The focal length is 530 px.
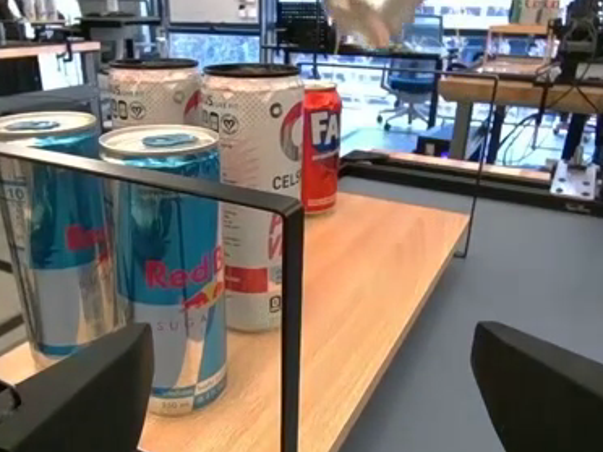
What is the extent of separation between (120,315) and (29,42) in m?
3.862

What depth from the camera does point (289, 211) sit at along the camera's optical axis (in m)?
0.150

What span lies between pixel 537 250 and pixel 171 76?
45.5 cm

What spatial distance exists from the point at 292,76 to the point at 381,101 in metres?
4.212

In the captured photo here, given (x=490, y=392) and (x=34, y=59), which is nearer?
(x=490, y=392)

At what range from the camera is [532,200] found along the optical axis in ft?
2.396

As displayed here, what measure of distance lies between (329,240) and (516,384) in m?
0.376

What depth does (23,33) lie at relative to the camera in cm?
350.5

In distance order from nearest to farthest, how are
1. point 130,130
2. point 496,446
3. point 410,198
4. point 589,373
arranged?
point 589,373 → point 130,130 → point 496,446 → point 410,198

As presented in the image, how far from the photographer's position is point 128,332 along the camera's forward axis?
9.7 centimetres

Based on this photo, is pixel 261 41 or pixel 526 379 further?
pixel 261 41

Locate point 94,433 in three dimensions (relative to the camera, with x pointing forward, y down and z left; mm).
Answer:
(75, 31, 31)

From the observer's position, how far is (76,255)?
257mm

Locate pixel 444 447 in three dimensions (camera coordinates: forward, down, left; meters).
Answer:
(0.309, 0.132, -0.084)

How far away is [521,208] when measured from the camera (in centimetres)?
71.7

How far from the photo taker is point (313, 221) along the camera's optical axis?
508 millimetres

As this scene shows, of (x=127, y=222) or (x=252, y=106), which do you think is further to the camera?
(x=252, y=106)

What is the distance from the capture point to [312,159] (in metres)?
0.493

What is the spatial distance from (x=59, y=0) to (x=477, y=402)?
16.833 ft

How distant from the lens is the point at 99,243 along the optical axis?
26.2 centimetres

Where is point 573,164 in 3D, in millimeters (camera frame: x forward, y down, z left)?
(847, -94, -419)

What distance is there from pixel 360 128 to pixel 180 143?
4200mm

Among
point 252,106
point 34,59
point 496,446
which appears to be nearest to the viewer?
point 252,106
